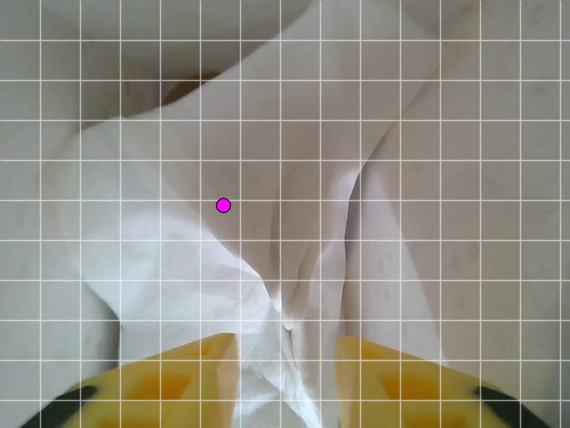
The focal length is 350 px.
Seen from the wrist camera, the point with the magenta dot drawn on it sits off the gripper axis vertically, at 3.0 centimeters up.
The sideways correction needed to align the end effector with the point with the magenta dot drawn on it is 2.0 centimeters left.
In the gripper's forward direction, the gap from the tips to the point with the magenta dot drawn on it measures 2.9 centimeters.
